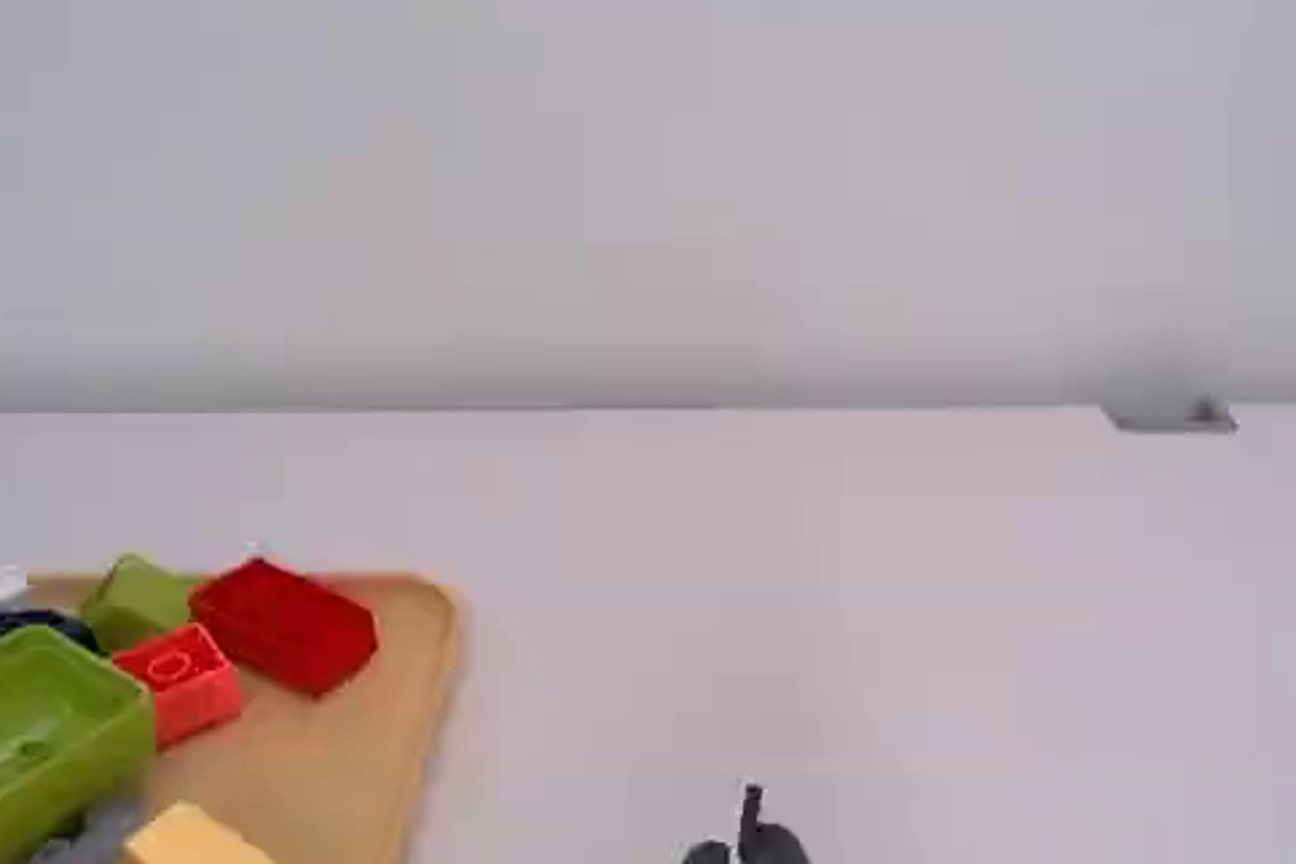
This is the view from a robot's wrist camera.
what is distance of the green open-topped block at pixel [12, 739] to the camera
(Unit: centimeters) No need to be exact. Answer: The depth is 31 cm.
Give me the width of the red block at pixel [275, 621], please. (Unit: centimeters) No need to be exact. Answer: Probably around 4 cm.
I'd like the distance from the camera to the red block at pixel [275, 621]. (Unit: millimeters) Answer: It's 376 mm away.
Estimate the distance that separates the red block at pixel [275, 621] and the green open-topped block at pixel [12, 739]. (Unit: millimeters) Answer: Around 87 mm.
